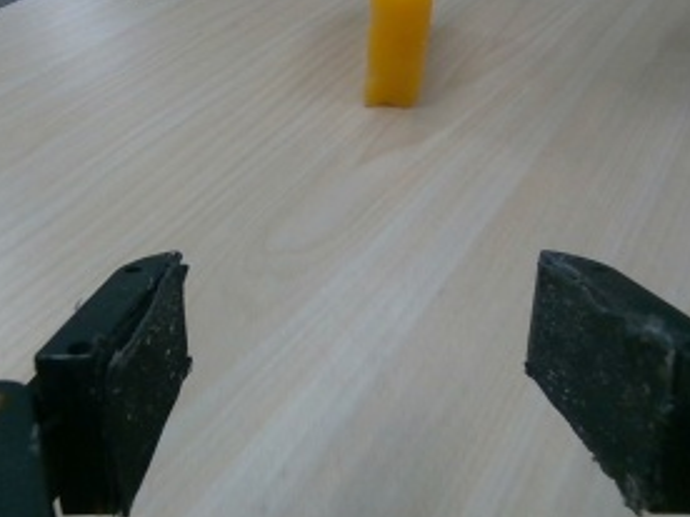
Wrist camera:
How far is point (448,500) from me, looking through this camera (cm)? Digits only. 17
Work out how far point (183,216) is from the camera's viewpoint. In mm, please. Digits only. 248
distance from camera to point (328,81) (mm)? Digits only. 327
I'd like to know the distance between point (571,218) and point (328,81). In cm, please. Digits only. 16
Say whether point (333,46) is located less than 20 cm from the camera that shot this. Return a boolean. False
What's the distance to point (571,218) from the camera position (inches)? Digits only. 10
